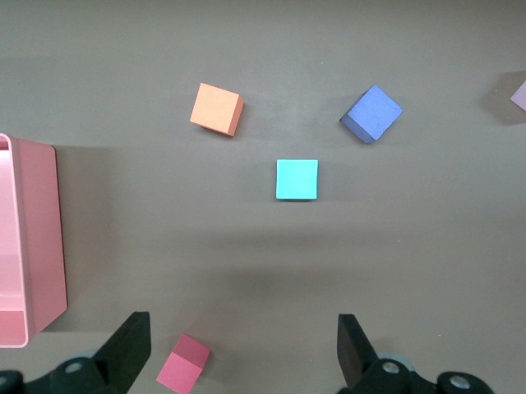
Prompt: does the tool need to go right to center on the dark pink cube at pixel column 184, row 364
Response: Nope

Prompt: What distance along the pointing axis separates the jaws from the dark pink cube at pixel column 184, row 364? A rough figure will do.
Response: 33 centimetres

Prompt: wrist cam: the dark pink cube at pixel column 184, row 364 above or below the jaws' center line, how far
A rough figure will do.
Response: 23 centimetres down

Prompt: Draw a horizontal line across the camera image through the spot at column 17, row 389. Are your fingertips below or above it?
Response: Above

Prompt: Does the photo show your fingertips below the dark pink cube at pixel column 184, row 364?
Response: Nope

